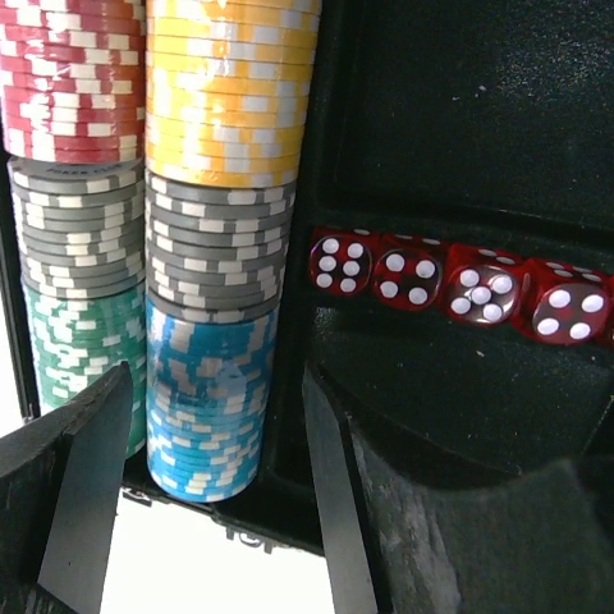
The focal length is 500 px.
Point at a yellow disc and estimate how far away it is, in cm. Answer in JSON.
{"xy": [200, 47], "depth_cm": 10.4}
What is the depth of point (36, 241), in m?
0.140
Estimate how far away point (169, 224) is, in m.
0.124
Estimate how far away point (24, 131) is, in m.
0.126
